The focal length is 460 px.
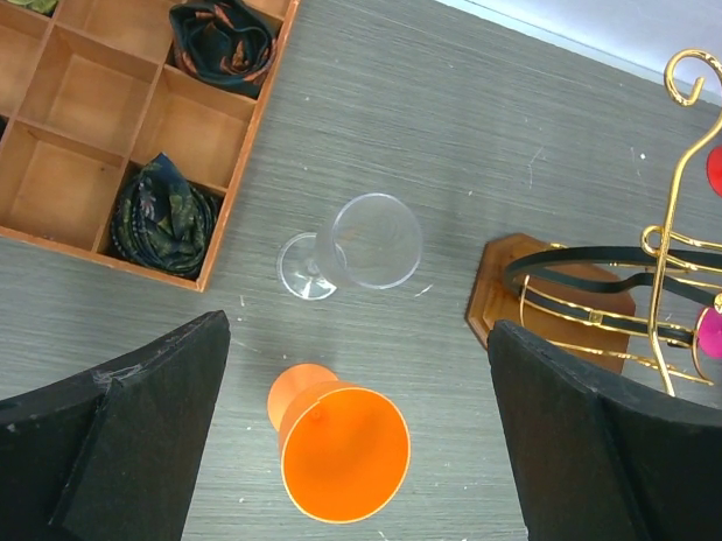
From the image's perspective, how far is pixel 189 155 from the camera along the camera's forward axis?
16.71 inches

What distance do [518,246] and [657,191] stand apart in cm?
23.6

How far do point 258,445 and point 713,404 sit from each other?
58.1 centimetres

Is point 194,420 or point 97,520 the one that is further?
point 194,420

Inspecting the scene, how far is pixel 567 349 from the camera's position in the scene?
51.6cm

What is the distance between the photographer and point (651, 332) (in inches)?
10.10

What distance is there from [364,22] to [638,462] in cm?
51.6

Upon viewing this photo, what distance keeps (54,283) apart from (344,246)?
288 millimetres

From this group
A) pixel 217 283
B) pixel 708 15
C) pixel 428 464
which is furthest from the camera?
pixel 708 15

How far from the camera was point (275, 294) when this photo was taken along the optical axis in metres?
0.443

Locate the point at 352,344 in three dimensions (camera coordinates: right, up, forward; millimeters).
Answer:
(-8, -75, 461)

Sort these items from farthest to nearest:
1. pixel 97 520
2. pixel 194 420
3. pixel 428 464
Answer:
pixel 428 464 > pixel 194 420 > pixel 97 520

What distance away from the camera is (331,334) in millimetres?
455

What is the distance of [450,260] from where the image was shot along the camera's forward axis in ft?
1.632

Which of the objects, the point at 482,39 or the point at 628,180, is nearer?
the point at 482,39

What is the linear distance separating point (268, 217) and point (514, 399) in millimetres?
359

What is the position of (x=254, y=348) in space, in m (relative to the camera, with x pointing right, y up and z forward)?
(-0.101, -0.074, 0.434)

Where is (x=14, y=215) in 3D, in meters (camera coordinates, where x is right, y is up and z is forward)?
(-0.290, 0.046, 0.381)

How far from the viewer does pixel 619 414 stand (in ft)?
0.245

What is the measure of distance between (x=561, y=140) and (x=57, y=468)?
1.948ft

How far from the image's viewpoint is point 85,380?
0.090 metres

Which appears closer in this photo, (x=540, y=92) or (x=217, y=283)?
(x=217, y=283)

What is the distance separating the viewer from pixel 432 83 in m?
0.507
